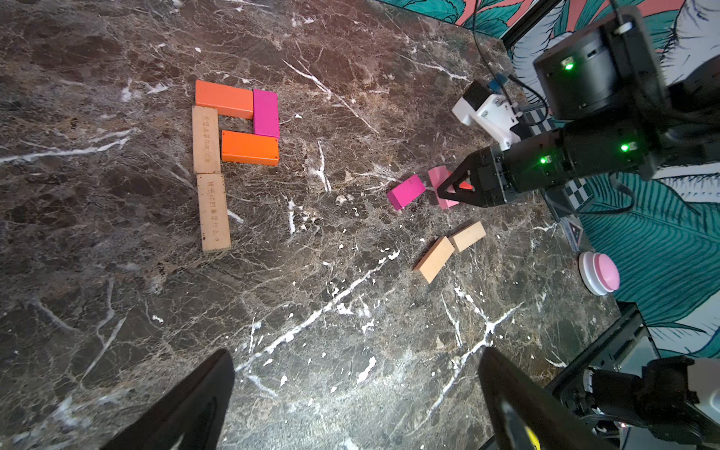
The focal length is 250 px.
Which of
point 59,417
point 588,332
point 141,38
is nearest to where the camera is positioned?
point 59,417

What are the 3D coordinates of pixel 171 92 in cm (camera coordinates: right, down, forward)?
(-20.2, -13.1, 28.1)

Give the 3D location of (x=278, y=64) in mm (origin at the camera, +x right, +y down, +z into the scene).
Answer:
(-105, -202, 355)

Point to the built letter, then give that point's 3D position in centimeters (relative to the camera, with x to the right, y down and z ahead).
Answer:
[207,140], at (-15.6, -7.7, 26.9)

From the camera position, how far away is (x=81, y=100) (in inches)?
9.55

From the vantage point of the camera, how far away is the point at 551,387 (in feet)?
1.328

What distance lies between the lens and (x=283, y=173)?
1.024 feet

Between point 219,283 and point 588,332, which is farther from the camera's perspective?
point 588,332

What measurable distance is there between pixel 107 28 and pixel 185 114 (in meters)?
0.115

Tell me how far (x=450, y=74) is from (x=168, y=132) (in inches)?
20.88

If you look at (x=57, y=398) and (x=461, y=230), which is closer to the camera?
(x=57, y=398)

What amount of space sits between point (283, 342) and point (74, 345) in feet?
0.527

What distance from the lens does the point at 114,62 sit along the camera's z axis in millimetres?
265

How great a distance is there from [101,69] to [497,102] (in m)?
0.438

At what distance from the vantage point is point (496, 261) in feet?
1.433

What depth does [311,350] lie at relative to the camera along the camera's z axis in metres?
0.269

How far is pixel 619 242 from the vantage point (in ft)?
1.995

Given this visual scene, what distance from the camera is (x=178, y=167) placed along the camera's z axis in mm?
263
